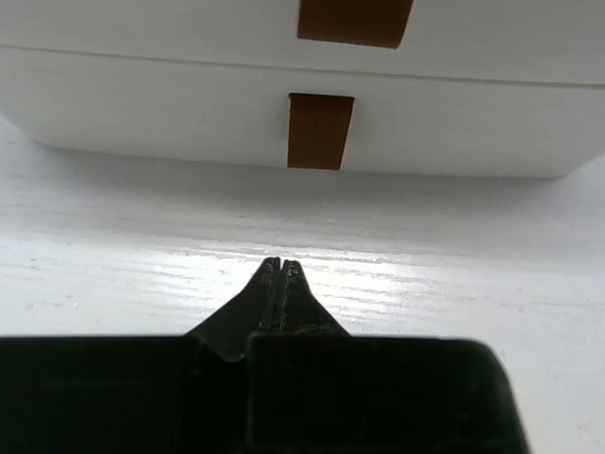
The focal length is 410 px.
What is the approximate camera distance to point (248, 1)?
87 millimetres

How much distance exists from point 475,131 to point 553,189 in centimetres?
7.5

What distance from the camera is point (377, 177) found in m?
0.187

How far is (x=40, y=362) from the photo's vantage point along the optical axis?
0.107 feet

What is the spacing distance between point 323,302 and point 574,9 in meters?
0.127

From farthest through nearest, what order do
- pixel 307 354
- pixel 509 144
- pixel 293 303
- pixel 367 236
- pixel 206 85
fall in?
1. pixel 367 236
2. pixel 509 144
3. pixel 206 85
4. pixel 293 303
5. pixel 307 354

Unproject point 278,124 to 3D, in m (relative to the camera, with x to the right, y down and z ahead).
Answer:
(-0.008, -0.036, 0.143)

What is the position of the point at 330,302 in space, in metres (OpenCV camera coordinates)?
(0.012, 0.032, 0.173)

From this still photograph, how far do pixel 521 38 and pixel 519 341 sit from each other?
128 millimetres

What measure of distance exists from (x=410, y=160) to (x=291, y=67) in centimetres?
7.9

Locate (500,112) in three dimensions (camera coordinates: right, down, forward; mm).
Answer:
(64, -37, 131)

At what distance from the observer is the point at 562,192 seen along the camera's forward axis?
7.53 inches

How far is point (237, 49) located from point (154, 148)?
0.082 metres

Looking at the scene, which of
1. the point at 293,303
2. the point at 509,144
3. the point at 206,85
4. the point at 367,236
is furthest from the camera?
the point at 367,236

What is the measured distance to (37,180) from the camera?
0.176 metres

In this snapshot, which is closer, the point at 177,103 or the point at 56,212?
the point at 177,103

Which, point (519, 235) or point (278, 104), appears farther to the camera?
point (519, 235)

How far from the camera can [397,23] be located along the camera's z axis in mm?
73

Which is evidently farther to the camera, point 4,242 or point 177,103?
point 4,242

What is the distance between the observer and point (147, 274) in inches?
6.69

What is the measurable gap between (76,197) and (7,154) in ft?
0.124

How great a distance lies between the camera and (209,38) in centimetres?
10.0

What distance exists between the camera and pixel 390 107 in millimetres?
129
